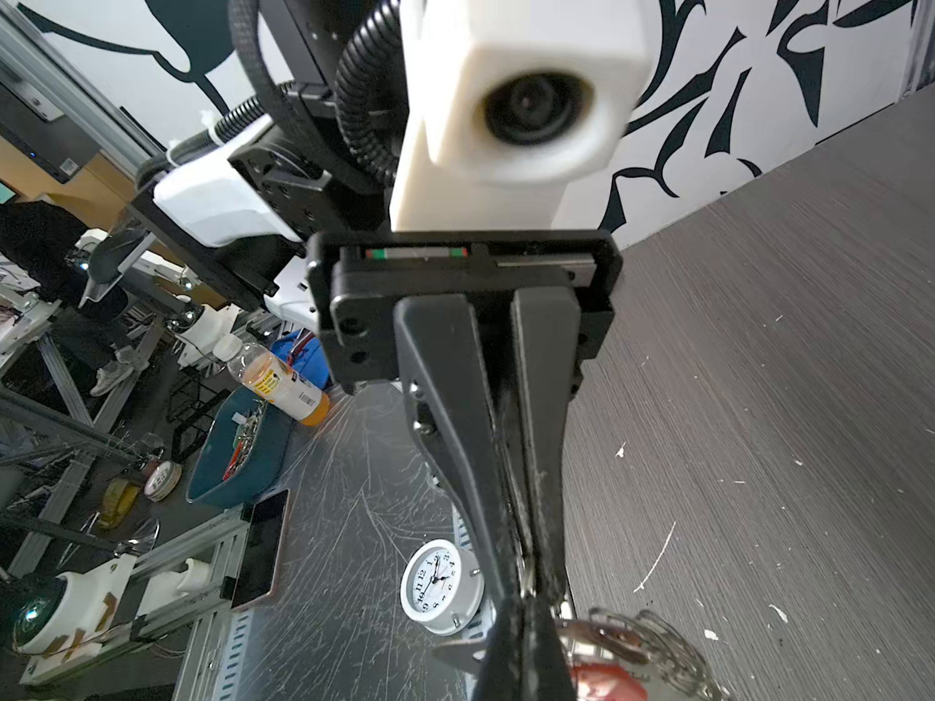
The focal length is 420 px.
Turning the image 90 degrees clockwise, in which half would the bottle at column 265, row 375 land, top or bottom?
top

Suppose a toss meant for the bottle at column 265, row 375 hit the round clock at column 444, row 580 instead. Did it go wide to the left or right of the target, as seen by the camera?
right

